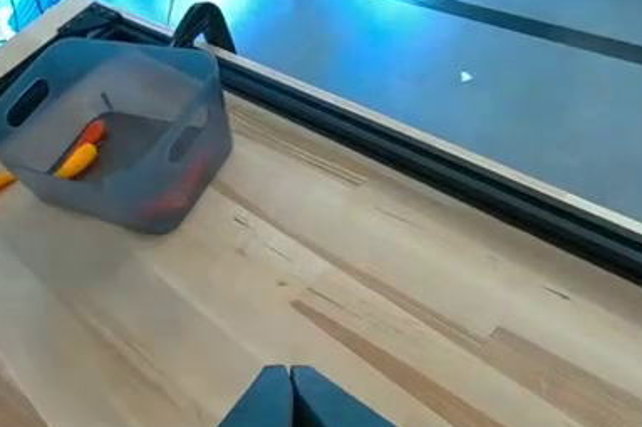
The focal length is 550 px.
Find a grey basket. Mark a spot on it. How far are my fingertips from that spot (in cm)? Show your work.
Where the fingertips would meet: pixel (297, 389), depth: about 10.9 cm
Grey basket: pixel (146, 87), depth: about 52.7 cm
Forward = object depth - fingertip depth = 52.7 - 10.9 = 41.8 cm
Right of the fingertips: about -10.6 cm
Down from the fingertips: about -22.1 cm
Distance = sqrt(forward^2 + right^2 + down^2) = sqrt(41.8^2 + (-10.6)^2 + (-22.1)^2) = 48.5 cm
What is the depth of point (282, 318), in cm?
38.2
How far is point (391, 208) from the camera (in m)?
0.41
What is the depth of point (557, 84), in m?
1.59
